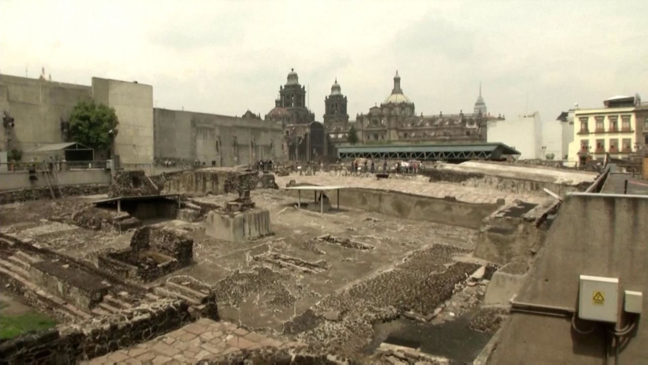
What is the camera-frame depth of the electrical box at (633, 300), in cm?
458.6
